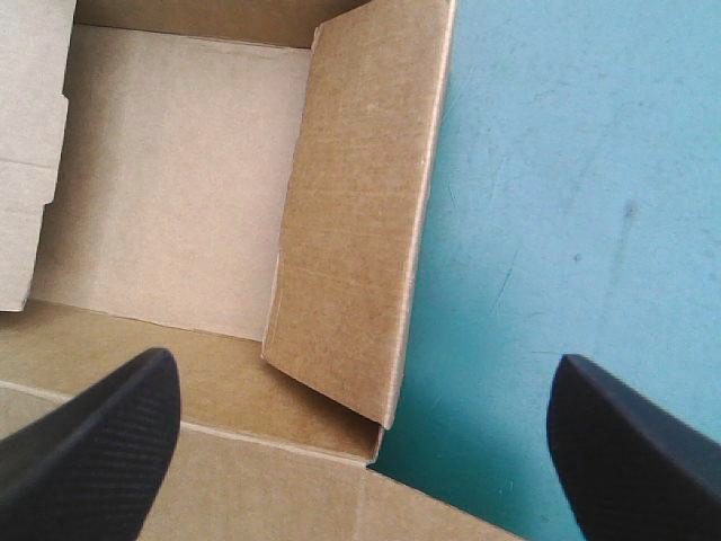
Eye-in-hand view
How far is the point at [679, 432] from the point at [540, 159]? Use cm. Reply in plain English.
The point at [540, 159] lies at a distance from the point at [679, 432] of about 24.4 centimeters.

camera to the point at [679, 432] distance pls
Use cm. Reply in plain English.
The depth of the point at [679, 432] is 8.8 centimeters.

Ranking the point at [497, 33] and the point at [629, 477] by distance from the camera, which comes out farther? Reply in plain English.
Of the two, the point at [497, 33] and the point at [629, 477], the farther is the point at [497, 33].

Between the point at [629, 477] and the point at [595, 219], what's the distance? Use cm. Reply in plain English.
As the crow flies, the point at [629, 477] to the point at [595, 219] is 24.0 centimeters.

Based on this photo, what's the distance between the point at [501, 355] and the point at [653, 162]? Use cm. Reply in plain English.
In the real scene, the point at [501, 355] and the point at [653, 162] are separated by 13.4 centimeters, point to point.

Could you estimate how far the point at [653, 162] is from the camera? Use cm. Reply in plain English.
The distance from the camera to the point at [653, 162] is 30.5 centimeters.

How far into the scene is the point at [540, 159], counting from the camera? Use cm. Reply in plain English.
Judging by eye, the point at [540, 159] is 31.4 centimeters from the camera.

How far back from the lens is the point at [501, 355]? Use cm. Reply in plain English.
The point at [501, 355] appears at a camera distance of 31.2 centimeters.

